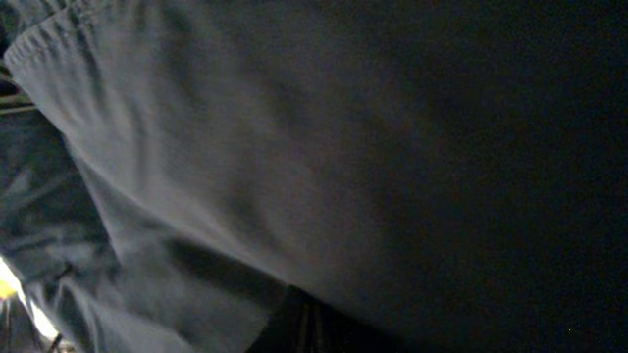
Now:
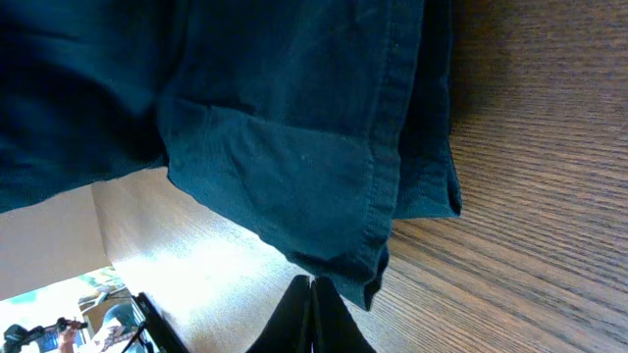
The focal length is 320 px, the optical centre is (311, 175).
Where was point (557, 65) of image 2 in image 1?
out of view
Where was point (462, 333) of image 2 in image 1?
out of view
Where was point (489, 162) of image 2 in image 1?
out of view
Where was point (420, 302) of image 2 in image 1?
out of view
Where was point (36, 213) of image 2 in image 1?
out of view
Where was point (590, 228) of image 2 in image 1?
out of view
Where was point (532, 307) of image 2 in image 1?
out of view
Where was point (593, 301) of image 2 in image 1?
out of view
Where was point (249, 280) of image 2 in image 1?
out of view
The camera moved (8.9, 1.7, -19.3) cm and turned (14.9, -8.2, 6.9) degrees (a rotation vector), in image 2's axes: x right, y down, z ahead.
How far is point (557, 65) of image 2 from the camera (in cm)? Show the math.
Match in image 1: out of view, so can't triangulate
Depth by eye ≈ 10.7 cm
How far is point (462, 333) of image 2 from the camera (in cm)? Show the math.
Match in image 1: out of view, so can't triangulate
Depth by eye ≈ 15.0 cm
